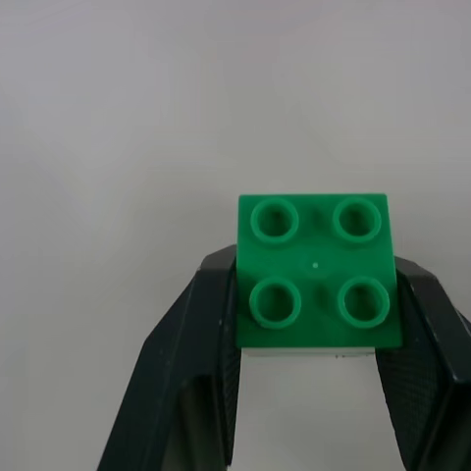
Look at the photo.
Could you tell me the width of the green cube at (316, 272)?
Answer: around 3.1 centimetres
